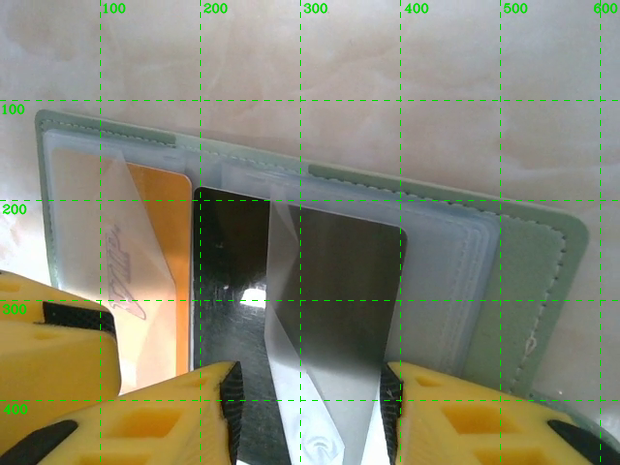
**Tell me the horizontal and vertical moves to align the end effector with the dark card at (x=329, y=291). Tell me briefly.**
Move 0.2 in to the right and 0.8 in up.

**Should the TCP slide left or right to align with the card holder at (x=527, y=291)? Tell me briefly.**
The card holder at (x=527, y=291)? right.

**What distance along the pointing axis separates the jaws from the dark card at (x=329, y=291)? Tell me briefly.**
The dark card at (x=329, y=291): 0.4 in.

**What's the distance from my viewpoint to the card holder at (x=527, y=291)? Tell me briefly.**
Close to 3.0 in.

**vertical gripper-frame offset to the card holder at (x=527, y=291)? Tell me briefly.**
Approximately 1.2 in up.

